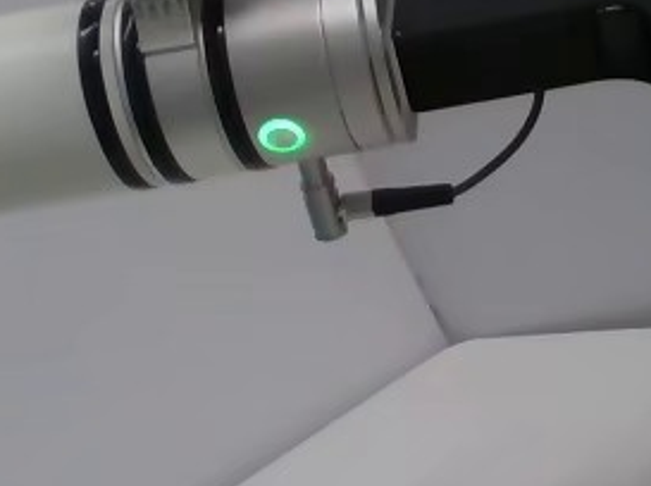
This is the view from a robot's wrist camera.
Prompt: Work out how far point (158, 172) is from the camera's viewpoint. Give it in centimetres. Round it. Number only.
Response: 42

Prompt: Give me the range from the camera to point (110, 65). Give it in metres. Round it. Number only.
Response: 0.41

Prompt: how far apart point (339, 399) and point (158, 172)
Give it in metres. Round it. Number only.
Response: 0.58

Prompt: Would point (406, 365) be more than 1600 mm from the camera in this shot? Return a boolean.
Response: false

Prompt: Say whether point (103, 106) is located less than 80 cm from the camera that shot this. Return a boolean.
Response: true

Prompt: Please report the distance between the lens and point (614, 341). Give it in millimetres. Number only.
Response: 824

